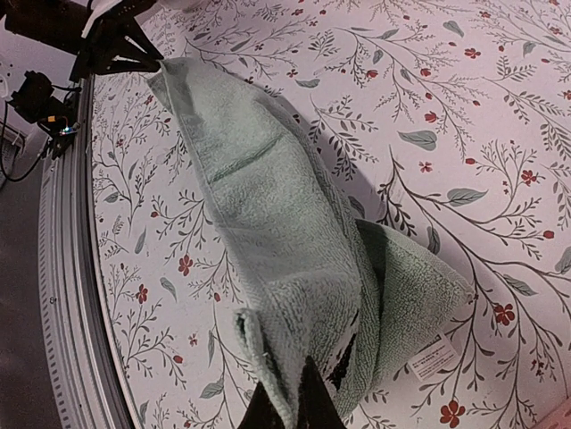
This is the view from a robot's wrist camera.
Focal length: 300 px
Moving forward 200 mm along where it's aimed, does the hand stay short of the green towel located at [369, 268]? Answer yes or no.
No
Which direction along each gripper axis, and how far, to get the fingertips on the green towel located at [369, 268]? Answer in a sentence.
The gripper should go 54 mm to the right, 29 mm down and 98 mm forward.
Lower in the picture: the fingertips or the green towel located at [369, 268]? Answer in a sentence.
In the picture, the fingertips appear lower than the green towel located at [369, 268].
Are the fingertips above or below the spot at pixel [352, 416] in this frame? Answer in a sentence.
In the frame, the fingertips are above the spot at pixel [352, 416].
